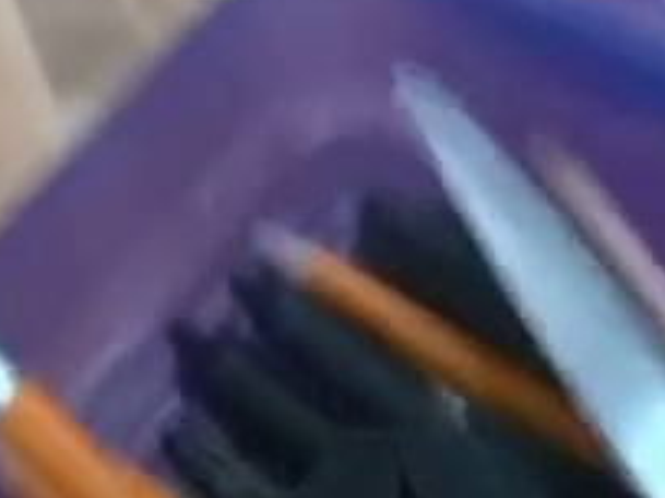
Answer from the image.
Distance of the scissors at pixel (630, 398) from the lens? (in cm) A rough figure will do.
15
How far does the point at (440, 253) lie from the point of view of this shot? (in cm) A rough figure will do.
17
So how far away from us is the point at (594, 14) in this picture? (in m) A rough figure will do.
0.17
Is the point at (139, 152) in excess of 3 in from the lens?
Yes.
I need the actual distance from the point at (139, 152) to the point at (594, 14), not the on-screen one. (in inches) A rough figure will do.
3
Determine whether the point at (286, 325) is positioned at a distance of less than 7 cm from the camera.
No.
